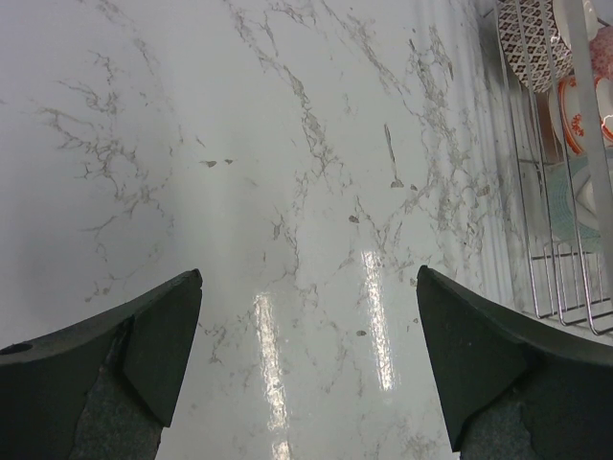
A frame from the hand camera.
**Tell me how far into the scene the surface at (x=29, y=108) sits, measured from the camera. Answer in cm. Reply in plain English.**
Depth: 21.4 cm.

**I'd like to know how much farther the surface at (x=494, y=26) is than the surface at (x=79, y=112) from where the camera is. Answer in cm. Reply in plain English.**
The gap is 23.8 cm.

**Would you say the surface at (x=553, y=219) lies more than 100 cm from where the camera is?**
no

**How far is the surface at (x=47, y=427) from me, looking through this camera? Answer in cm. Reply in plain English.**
It's roughly 6.5 cm from the lens.

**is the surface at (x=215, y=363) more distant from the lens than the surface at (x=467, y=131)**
no

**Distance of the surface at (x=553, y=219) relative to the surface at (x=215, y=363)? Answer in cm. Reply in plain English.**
That's roughly 43.9 cm.

